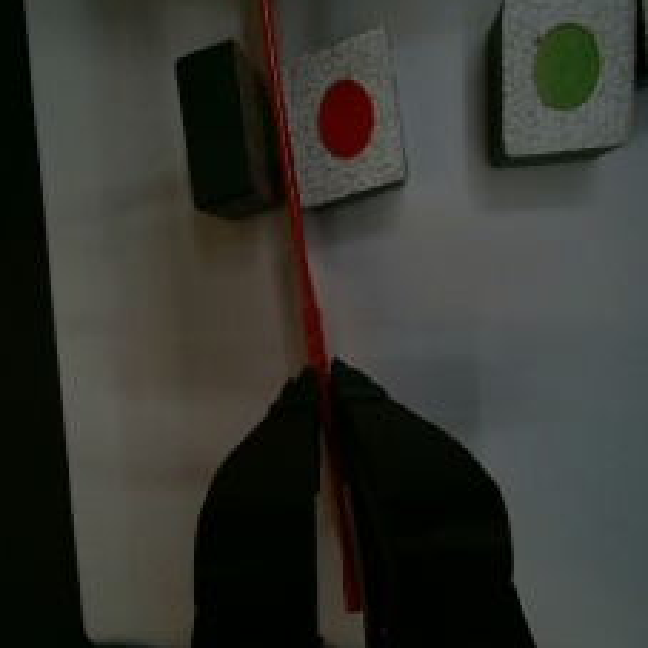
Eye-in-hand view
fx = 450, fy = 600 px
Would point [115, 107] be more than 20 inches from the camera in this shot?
nope
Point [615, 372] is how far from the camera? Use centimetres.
16.4 centimetres, roughly.
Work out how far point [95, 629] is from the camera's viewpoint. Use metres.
It's 0.196 metres away.
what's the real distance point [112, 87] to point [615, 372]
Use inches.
They're about 8.3 inches apart.
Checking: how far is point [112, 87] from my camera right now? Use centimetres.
Roughly 17.8 centimetres.
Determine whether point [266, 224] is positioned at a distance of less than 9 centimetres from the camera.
nope
